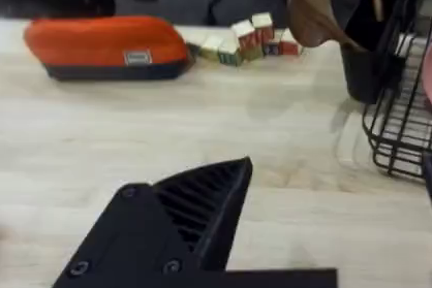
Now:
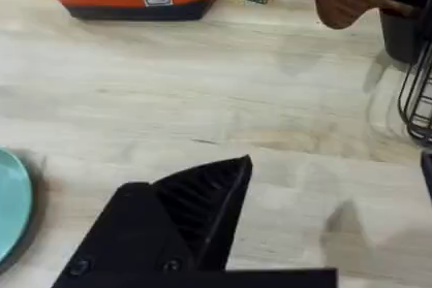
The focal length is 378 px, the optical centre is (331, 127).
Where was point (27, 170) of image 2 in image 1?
out of view
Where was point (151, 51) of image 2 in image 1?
[125, 105]
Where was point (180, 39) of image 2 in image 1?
[155, 95]
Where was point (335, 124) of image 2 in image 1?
[303, 161]
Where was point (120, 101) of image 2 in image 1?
[87, 149]
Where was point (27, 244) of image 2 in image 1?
out of view
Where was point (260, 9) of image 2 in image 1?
[233, 71]
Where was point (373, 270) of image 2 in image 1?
out of view
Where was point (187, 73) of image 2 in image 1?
[159, 123]
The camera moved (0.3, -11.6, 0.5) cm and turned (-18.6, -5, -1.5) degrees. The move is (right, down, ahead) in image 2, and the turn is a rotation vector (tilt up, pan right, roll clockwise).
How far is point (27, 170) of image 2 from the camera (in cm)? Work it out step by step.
Same point in image 1: out of view, so can't triangulate
Estimated depth ~ 50.3 cm
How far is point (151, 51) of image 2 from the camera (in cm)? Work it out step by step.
Same point in image 1: (125, 105)
Lens distortion: small
Corrected for the turn = (125, 105) rotated by (18.6, 5, 1.5) degrees = (155, -27)
Disparity in y = -27 - 51 = -78 px
Pixels from centre = -27 - 127 = -154 px
Depth = (focal length * move down - pixels from centre * move ahead) / disparity = (378 * (-11.6) - (-154) * 0.5) / (-78) = (-4384.8 - (-77)) / (-78) = -4307.8 / (-78) = 55.2 cm
